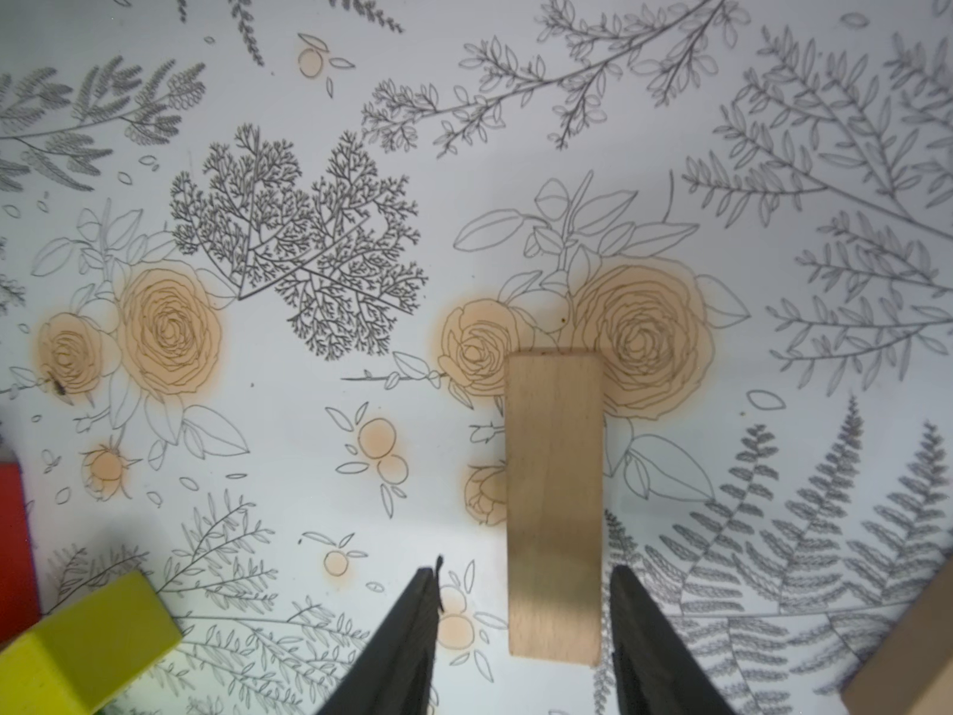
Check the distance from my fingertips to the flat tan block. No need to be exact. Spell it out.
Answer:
Twenty-one millimetres.
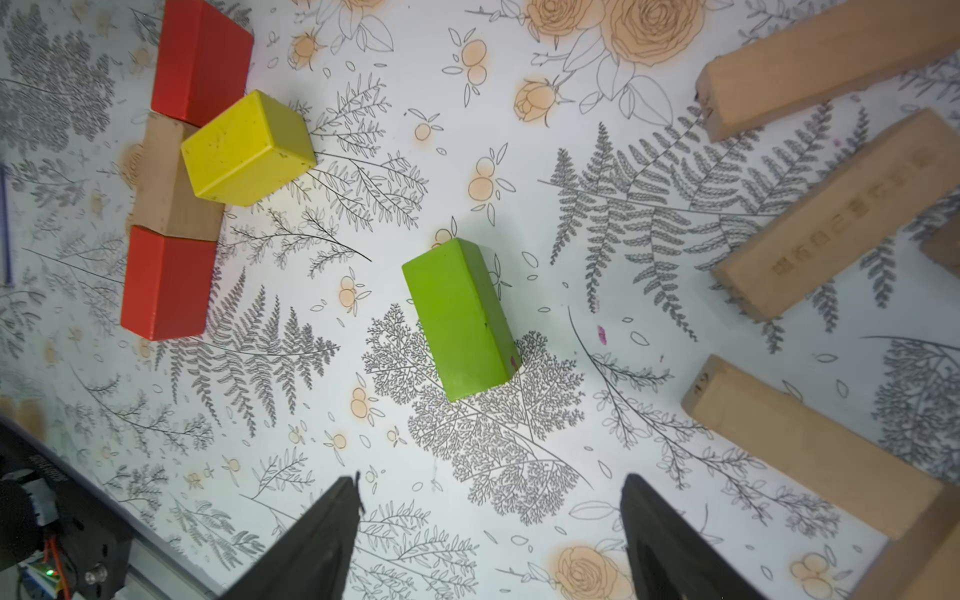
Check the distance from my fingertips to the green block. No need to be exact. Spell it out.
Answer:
Sixty-six millimetres.
